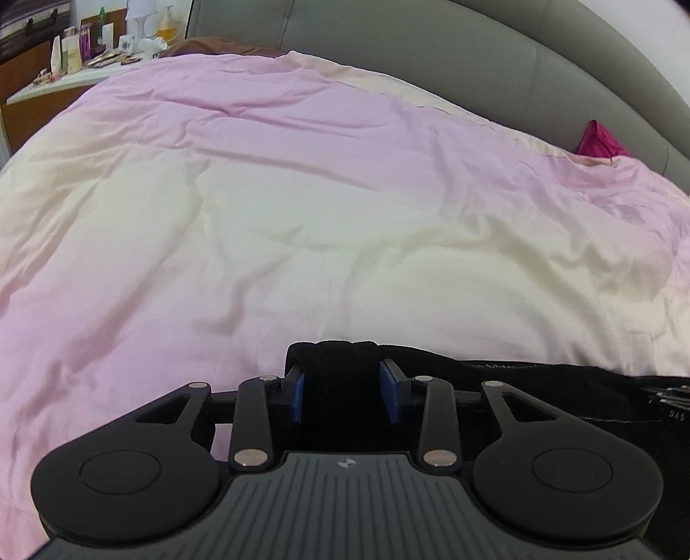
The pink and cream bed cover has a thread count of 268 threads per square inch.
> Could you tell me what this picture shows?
A black two-jawed gripper is at a piece of black fabric on a bed with a pink and cream cover, with a grey headboard and a small table of bottles behind it.
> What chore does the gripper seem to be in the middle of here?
handling black clothing, perhaps folding it
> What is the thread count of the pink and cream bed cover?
268 threads per square inch
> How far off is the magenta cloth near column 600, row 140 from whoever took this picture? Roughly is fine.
~0.56 metres
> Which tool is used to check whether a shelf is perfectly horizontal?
a spirit level
